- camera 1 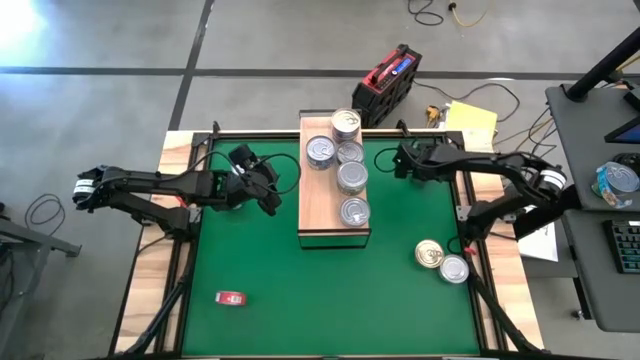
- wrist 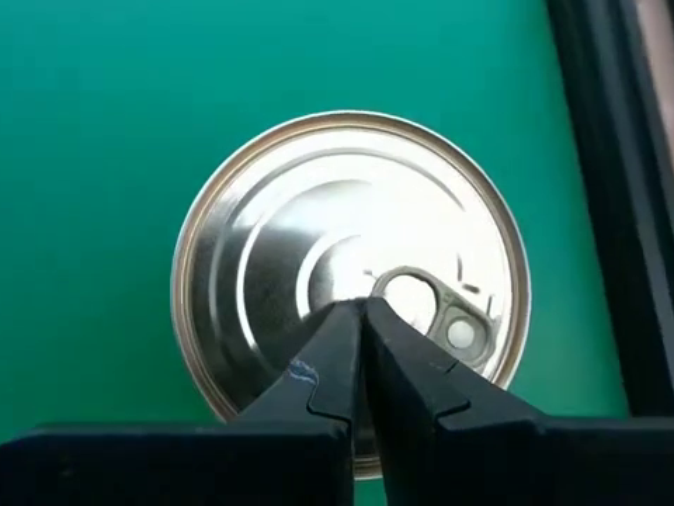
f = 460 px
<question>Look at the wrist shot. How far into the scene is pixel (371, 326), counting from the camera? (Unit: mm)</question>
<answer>92</answer>
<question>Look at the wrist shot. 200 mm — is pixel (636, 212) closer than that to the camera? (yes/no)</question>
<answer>yes</answer>
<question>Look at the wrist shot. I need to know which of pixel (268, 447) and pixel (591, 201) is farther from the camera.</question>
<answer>pixel (591, 201)</answer>
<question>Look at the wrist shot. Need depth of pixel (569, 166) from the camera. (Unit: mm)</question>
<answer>166</answer>
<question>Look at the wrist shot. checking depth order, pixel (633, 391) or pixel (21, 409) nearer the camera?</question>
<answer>pixel (21, 409)</answer>
